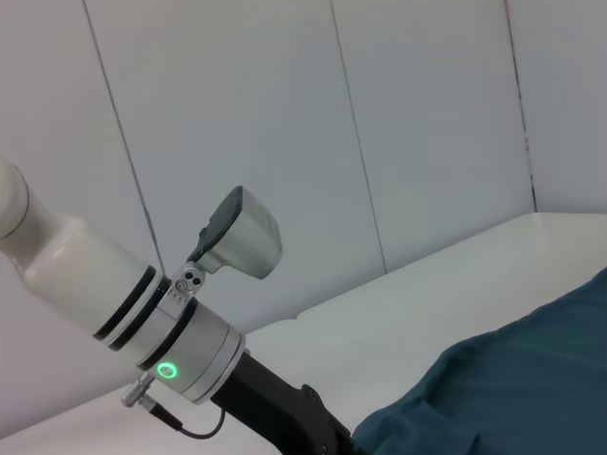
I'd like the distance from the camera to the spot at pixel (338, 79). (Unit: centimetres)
Around 98.4 centimetres
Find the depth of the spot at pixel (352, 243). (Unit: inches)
Around 40.6 inches
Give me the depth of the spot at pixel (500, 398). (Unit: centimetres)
Around 56.9 centimetres
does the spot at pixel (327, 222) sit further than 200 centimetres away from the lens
No
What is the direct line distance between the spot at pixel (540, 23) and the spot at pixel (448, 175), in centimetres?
Around 32.0 centimetres
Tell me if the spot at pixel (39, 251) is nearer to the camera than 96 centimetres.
Yes
